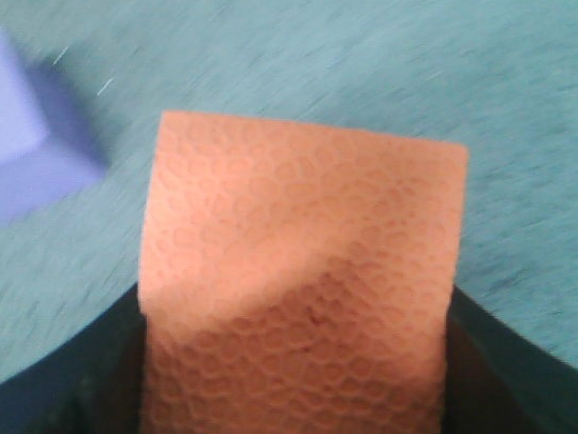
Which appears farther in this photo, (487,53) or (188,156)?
(487,53)

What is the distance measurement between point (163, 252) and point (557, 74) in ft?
0.56

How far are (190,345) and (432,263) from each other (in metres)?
0.04

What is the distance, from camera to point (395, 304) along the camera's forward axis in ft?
0.30

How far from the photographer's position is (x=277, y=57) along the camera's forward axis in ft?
0.67

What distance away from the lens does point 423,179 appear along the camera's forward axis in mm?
98

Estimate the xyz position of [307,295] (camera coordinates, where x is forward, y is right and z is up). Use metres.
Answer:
(0.093, 0.003, -0.014)

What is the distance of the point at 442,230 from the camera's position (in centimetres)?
9.6

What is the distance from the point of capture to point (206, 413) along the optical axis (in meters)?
0.09

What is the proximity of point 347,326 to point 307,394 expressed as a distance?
1.3 centimetres

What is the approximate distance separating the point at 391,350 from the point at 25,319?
0.16 m

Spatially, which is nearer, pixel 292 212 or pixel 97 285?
pixel 292 212

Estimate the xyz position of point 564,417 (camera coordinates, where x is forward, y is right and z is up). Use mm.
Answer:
(67, 34, -25)

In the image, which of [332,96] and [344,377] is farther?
[332,96]

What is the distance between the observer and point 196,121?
0.10 m

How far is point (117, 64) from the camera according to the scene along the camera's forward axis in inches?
8.24

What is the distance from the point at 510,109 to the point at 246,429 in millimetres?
158

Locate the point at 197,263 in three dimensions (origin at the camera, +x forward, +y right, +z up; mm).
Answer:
(95, -16, -8)

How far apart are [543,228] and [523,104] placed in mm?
47

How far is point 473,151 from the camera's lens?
0.20 metres

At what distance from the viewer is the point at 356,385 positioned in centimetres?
9.2
